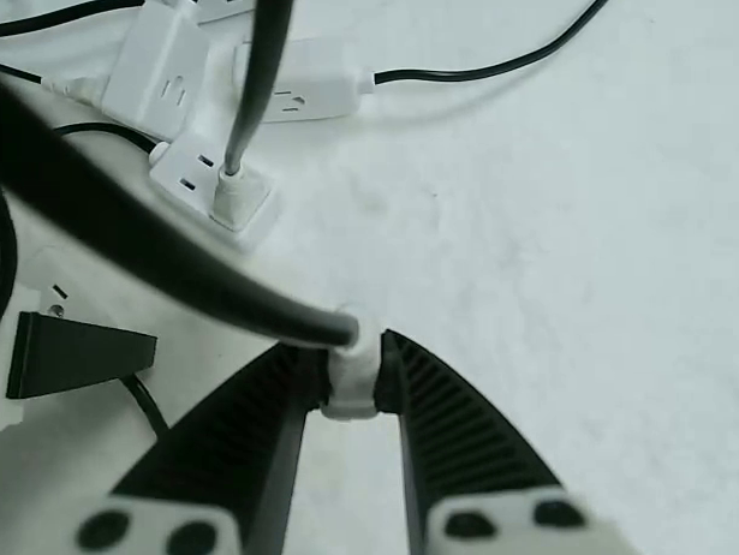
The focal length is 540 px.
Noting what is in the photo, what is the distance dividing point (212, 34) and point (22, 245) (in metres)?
0.125

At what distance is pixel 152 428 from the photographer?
0.214 m

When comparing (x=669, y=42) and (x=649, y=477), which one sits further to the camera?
(x=669, y=42)

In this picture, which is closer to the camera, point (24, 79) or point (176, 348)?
point (176, 348)

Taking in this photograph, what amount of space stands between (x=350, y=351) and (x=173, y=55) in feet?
0.516

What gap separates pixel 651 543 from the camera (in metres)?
0.202

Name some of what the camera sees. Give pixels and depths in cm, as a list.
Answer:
- white plug (346,383): 12.3 cm

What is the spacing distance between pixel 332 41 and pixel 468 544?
19.4 centimetres

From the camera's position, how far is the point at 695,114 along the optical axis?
0.237 metres

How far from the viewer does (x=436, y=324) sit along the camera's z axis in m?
0.221

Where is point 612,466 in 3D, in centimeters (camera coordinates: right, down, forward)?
(9.1, 7.1, 20.8)

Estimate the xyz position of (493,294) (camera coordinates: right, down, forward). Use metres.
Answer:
(0.050, 0.007, 0.223)

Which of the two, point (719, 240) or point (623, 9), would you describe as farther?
point (623, 9)

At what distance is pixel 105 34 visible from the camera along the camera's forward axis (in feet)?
0.823

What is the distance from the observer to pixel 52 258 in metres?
0.208

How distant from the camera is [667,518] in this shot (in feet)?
0.668

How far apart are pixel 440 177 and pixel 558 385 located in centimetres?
9.7

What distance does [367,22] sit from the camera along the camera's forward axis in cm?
25.0
